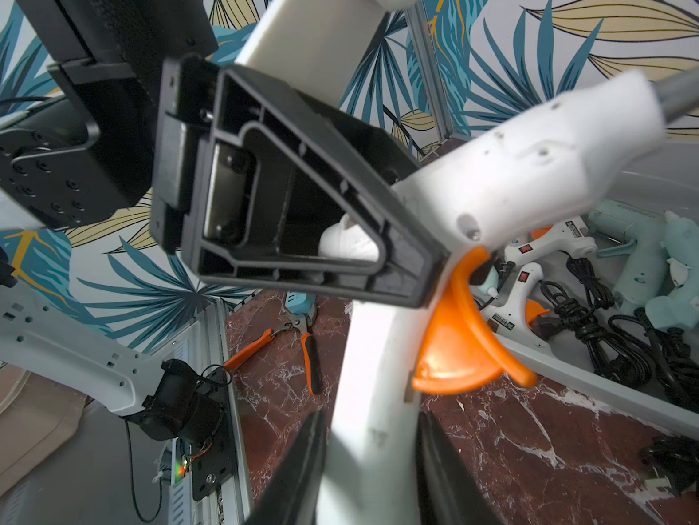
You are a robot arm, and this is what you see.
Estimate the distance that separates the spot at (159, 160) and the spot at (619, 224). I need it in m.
My estimate is 0.494 m.
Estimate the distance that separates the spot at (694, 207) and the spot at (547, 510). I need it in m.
My estimate is 0.396 m.
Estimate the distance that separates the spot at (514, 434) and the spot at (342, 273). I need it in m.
My estimate is 0.352 m.
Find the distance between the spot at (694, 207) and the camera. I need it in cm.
35.7 cm, roughly.
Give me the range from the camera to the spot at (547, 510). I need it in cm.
27.9 cm, roughly.
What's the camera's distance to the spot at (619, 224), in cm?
About 36.7 cm.
